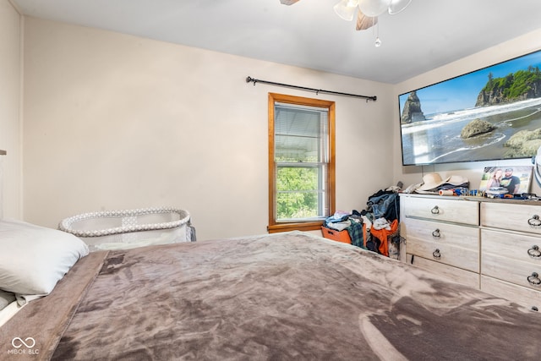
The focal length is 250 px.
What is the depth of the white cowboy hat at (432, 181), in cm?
301.0
